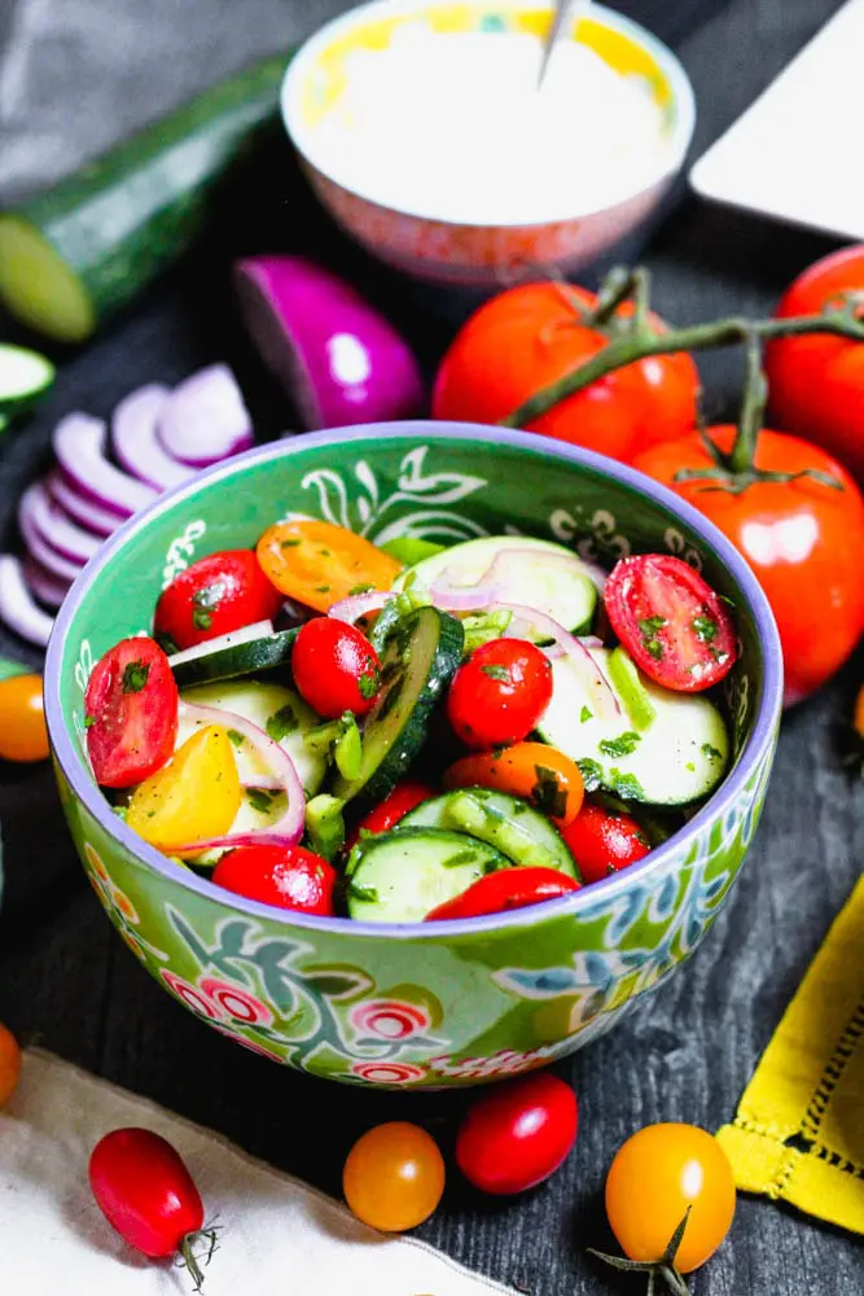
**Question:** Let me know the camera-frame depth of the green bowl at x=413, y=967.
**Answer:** 0.426 m.

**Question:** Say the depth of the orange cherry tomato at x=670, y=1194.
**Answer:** 0.462 m.

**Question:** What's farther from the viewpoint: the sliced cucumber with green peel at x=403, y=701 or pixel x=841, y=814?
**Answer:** Pixel x=841, y=814.

